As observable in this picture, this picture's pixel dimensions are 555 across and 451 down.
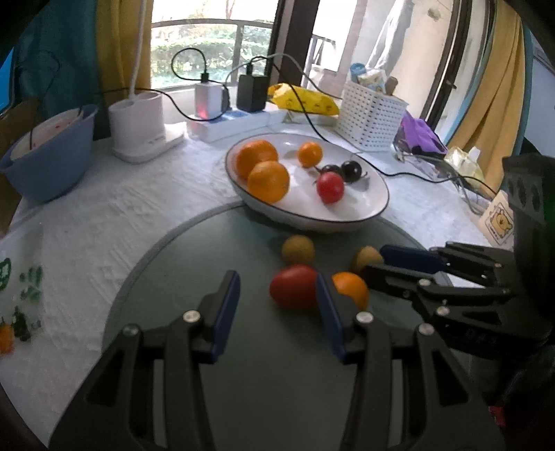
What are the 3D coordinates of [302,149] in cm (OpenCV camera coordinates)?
(3.2, -8.9, 23.9)

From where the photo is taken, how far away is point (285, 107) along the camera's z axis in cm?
36.1

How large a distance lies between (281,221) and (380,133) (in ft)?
0.95

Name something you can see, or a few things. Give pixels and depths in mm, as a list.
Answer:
- red tomato (293, 287): 123 mm
- plate (377, 194): 212 mm

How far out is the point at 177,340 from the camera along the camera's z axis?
63 millimetres

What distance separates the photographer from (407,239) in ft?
0.67

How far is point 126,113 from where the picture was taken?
0.657ft

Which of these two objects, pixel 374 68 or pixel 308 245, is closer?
pixel 308 245

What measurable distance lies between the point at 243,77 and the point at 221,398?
0.40 meters

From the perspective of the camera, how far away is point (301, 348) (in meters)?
0.12

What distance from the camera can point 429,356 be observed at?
48mm

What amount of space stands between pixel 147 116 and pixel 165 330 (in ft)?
0.94

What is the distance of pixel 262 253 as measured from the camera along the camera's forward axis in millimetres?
165

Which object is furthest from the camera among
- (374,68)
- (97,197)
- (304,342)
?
(374,68)

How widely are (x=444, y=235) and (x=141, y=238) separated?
35.0cm

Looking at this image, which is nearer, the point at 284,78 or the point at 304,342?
the point at 304,342

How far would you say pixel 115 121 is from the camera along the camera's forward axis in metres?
0.20

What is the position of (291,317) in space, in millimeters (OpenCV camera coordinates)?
(10, 61, 132)
